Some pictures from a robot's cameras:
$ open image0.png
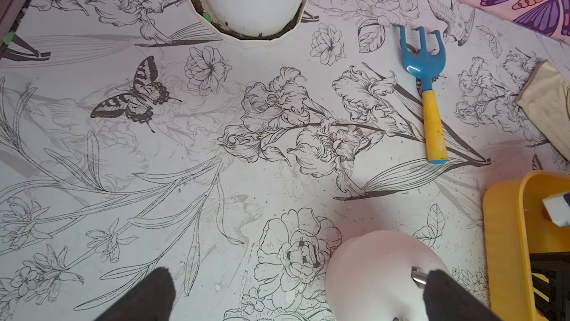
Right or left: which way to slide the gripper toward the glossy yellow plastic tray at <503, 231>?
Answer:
right
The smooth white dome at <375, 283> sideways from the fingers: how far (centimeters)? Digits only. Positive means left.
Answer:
-6.3
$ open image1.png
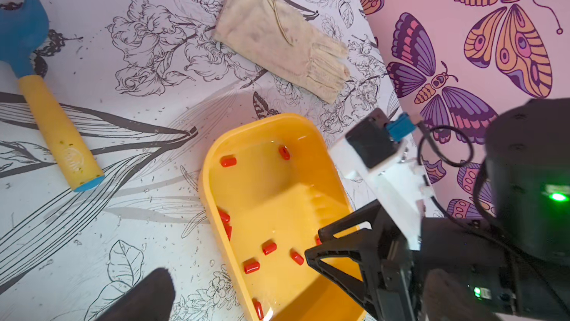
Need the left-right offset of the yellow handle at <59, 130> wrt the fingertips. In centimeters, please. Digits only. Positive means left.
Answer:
+20.8
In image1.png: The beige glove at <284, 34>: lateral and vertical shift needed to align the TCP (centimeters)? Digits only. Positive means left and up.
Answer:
+2.8, +3.6
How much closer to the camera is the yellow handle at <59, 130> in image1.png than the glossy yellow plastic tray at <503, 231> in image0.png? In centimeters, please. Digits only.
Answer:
11.5
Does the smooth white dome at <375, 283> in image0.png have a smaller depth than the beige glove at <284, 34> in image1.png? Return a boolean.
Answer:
true
